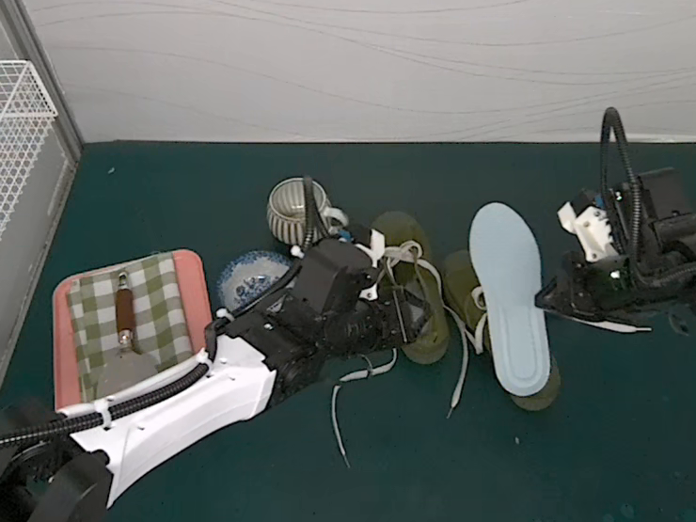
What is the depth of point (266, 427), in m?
0.906
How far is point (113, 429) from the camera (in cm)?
47.6
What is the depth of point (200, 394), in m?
0.541
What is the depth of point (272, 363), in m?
0.595
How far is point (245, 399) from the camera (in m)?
0.588
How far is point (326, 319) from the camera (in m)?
0.654
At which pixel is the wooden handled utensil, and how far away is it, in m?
(124, 295), 1.020 m
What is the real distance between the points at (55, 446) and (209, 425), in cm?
11.8
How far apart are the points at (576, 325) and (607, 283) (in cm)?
32.3
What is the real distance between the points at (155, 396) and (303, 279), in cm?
19.5
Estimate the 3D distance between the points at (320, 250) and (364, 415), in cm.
34.5
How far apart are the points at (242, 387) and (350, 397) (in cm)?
40.2
